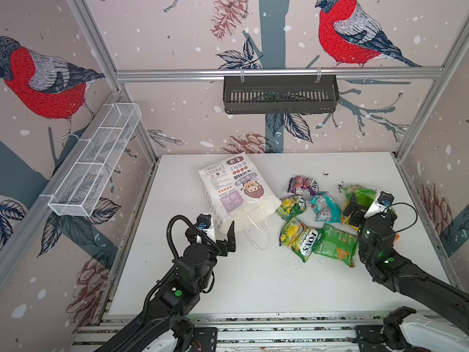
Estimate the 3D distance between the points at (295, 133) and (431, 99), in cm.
54.8
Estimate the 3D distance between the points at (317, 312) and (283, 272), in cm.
15.8
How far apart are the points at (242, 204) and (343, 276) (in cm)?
42.1
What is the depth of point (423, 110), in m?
1.052
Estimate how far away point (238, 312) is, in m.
0.810
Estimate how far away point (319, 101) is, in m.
0.938
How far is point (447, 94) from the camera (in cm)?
97.5
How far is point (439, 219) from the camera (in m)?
0.995
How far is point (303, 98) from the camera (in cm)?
106.7
